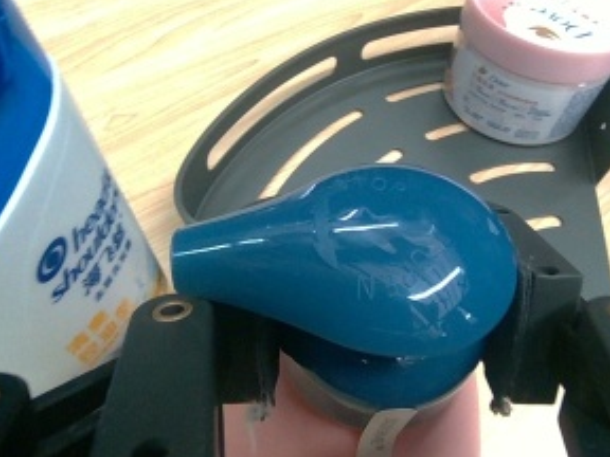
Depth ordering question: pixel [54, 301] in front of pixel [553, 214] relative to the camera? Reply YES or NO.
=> YES.
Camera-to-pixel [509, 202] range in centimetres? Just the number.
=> 26
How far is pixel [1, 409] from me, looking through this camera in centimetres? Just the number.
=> 6
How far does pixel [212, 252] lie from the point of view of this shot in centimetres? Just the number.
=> 8
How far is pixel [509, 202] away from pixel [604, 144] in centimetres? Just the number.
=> 7
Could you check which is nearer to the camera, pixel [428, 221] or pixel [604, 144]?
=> pixel [428, 221]
